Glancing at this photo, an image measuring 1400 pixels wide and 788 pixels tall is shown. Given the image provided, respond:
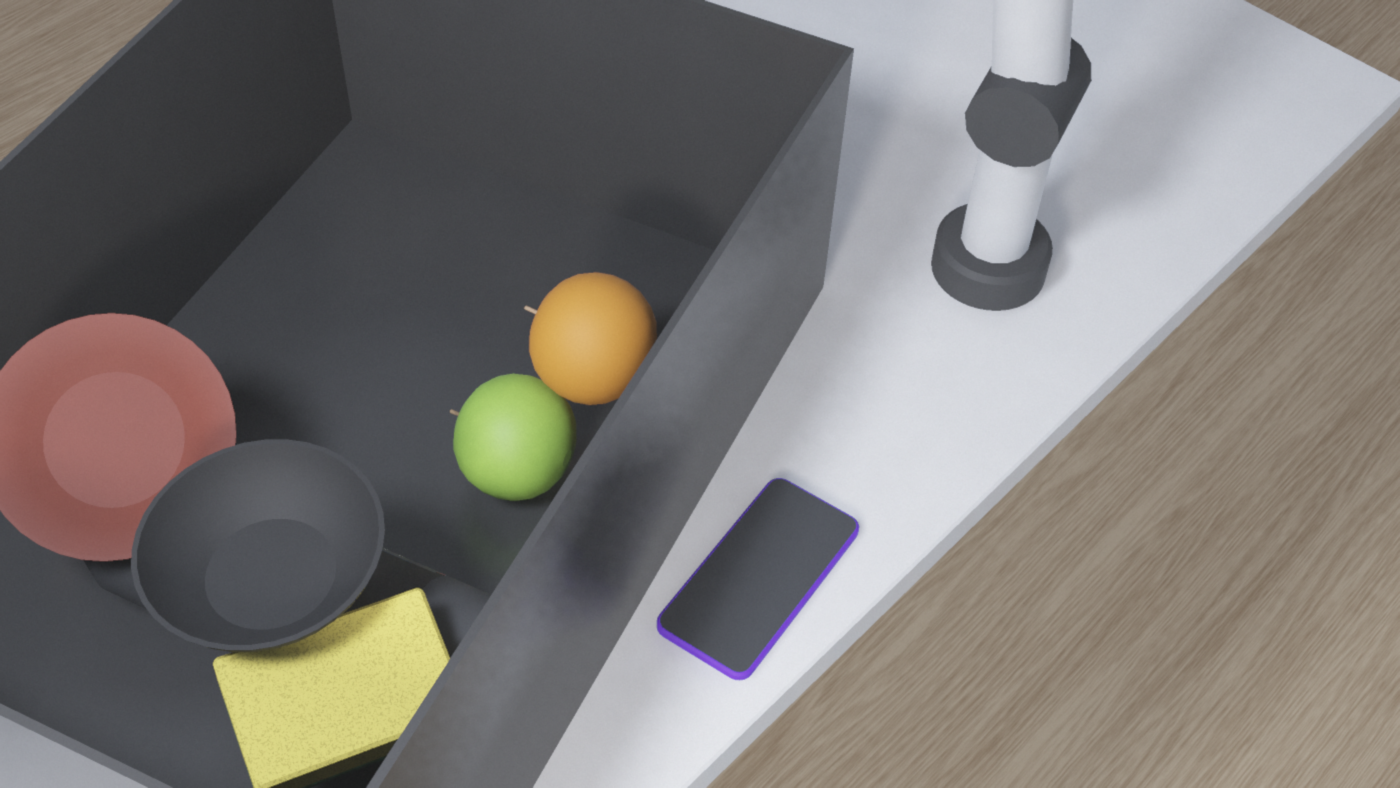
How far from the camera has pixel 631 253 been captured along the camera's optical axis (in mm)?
1249

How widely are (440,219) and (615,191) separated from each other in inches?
5.18

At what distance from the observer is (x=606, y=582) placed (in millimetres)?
974

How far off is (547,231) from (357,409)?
0.207m

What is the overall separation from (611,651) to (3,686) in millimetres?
359

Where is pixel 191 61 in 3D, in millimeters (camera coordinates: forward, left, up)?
(1109, 329, 215)

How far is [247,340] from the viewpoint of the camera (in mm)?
1185

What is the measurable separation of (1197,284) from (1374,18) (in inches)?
74.77

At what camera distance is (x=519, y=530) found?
109.3 cm

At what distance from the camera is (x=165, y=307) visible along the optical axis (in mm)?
1182

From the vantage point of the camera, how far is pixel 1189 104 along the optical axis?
4.516 ft

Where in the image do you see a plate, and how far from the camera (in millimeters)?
(103, 429), 990 millimeters

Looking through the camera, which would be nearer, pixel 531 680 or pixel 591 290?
pixel 531 680

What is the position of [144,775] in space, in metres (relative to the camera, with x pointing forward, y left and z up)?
(0.745, 0.242, -0.166)

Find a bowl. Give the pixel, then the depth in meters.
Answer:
[258, 545], 0.938 meters

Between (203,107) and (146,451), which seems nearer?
(146,451)

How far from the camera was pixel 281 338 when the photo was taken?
1.188 meters

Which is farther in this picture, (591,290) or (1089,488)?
(1089,488)

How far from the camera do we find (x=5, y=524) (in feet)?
3.554
